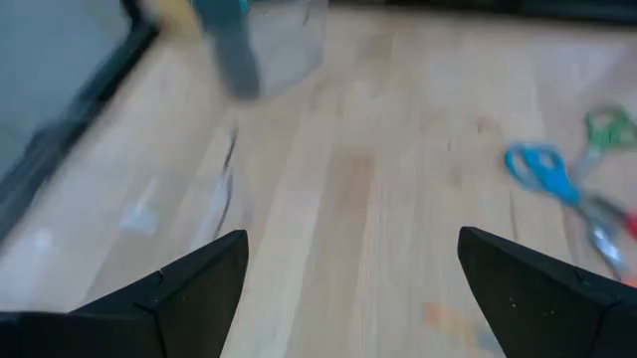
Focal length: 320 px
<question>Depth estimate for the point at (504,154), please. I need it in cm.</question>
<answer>34.8 cm.</answer>
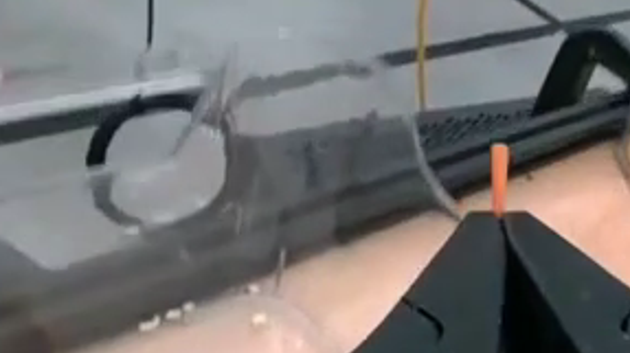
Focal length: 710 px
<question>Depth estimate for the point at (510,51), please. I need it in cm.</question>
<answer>227.7 cm.</answer>
